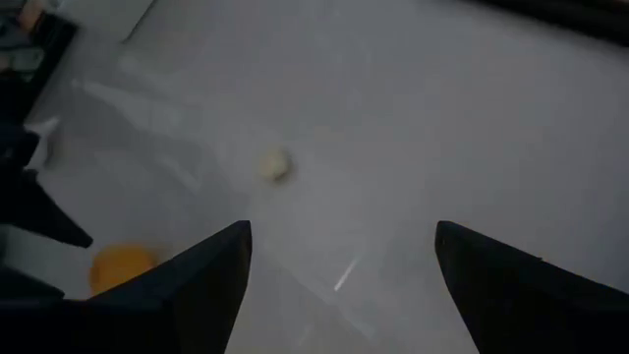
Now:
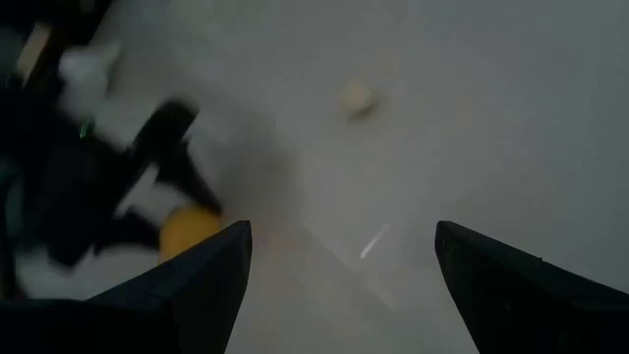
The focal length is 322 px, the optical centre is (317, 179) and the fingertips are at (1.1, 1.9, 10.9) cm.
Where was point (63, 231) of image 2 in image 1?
out of view
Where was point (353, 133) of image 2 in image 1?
[274, 195]
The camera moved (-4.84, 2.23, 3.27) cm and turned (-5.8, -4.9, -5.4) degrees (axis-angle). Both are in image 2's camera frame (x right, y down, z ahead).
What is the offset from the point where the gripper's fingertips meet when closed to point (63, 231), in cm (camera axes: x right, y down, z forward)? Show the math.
Same point in image 1: out of view, so can't triangulate
Depth ≈ 22.2 cm
Right of the camera ≈ -17.8 cm
Down from the camera ≈ 3.7 cm
From the fingertips = (right, down, depth) - fingertips = (-17.8, 3.7, 22.2) - (1.1, 1.9, 10.9) = (-18.9, 1.8, 11.3) cm
Would closing now pinch that exact spot? no
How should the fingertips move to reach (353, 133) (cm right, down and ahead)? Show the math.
Same point in image 1: (274, 195)
Lens distortion: small
Corrected for the turn = (274, 195) rotated by (5.8, 4.9, 5.4) degrees = (302, 160)
Parallax in x = 302 - 353 = -51 px
Pixels from centre = 302 - 317 = -15 px
Depth = (focal length * move right - pixels from centre * move ahead) / parallax = (322 * (-4.84) - (-15) * 3.27) / (-51) = (-1558.48 - (-49.05)) / (-51) = -1509.43 / (-51) = 29.6 cm
Right of the camera = (x - centre x) * depth / focal length = (353 - 317) * 29.6 / 322 = 3.3 cm
Down from the camera = (y - centre y) * depth / focal length = (133 - 179) * 29.6 / 322 = -4.2 cm
From the fingertips = (right, down, depth) - fingertips = (3.3, -4.2, 29.6) - (1.1, 1.9, 10.9) = (2.2, -6.1, 18.7) cm
Would closing now pinch that exact spot? no
